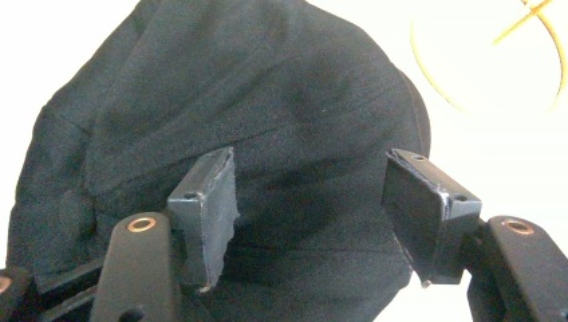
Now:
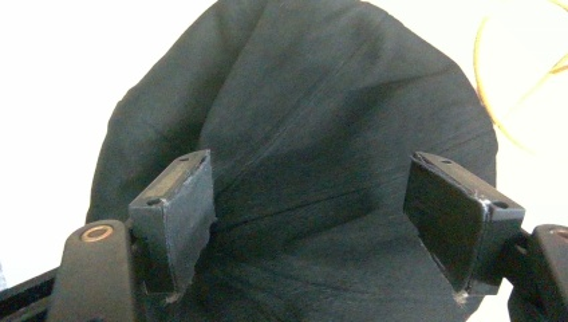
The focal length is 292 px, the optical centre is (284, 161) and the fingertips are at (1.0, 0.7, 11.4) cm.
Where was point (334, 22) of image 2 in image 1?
[240, 7]
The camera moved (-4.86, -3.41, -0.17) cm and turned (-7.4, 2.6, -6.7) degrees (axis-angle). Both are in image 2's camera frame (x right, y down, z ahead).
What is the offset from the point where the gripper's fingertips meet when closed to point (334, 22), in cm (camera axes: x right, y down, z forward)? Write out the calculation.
Same point in image 1: (240, 7)
Lens distortion: small
Corrected for the turn = (240, 7) rotated by (7.4, -2.6, 6.7) degrees = (244, -52)
Disparity in x = 244 - 334 = -90 px
Pixels from centre = 244 - 284 = -40 px
Depth = (focal length * move right - pixels from centre * move ahead) / disparity = (292 * (-4.86) - (-40) * (-0.17)) / (-90) = (-1419.12 - 6.8) / (-90) = -1425.92 / (-90) = 15.8 cm
Right of the camera = (x - centre x) * depth / focal length = (334 - 284) * 15.8 / 292 = 2.7 cm
Down from the camera = (y - centre y) * depth / focal length = (22 - 161) * 15.8 / 292 = -7.5 cm
From the fingertips = (right, down, depth) - fingertips = (2.7, -7.5, 15.8) - (1.0, 0.7, 11.4) = (1.7, -8.2, 4.4) cm
Would closing now pinch that exact spot? no
